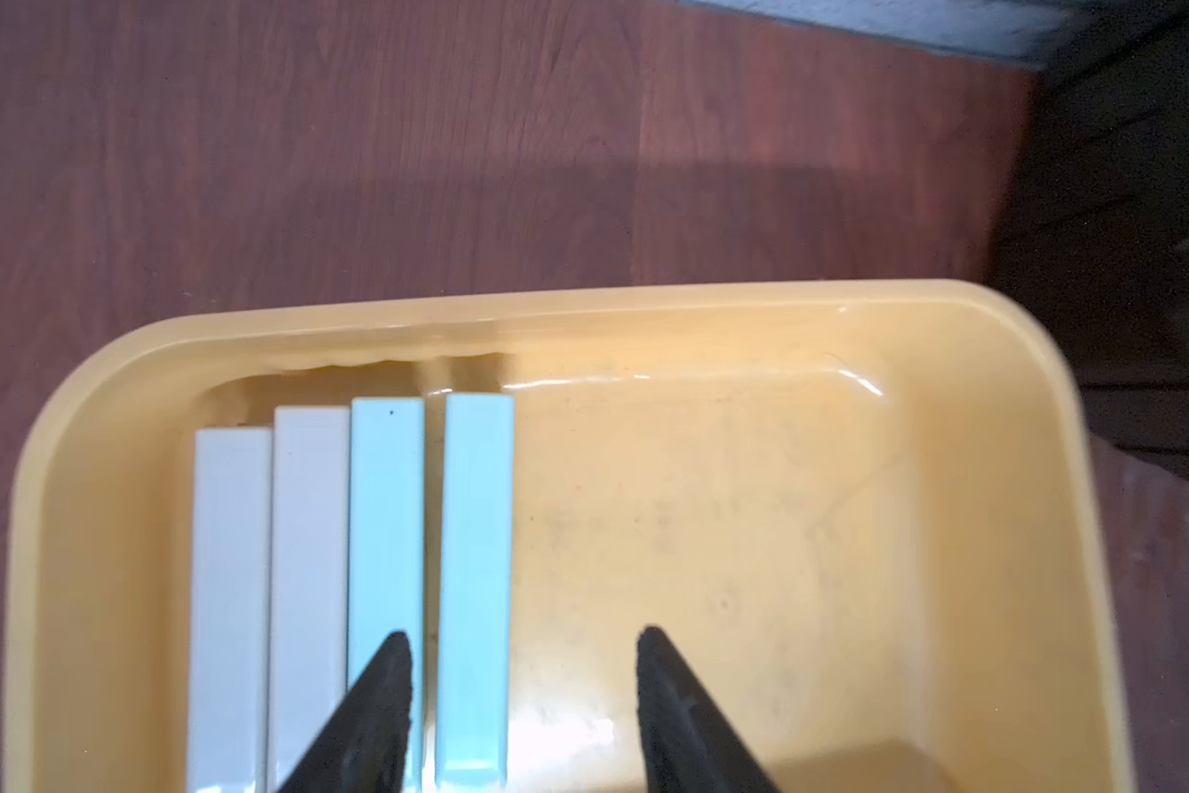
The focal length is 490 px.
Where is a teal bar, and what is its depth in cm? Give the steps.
Position in the image: (478, 453)
Edge pixels: (441, 589), (510, 591)
Size in pixels = √((510 - 441)² + (591 - 589)²) = 69 px
Actual size ≈ 2.5 cm
Depth = focal length · actual size / size in pixels = 490 · 2.5 / 69 = 17.8 cm
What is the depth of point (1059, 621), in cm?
19.5
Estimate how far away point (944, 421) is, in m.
0.237
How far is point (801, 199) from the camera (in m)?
0.257
